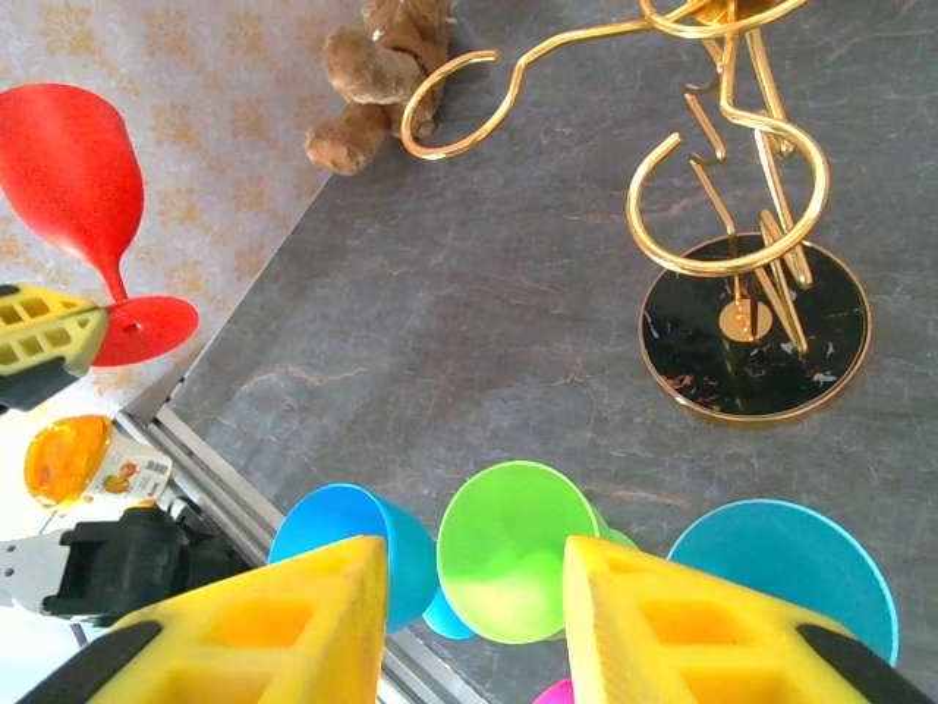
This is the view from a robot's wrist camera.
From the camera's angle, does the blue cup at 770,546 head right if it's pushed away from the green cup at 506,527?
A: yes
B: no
A
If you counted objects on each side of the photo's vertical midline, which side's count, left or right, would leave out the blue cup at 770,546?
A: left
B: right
A
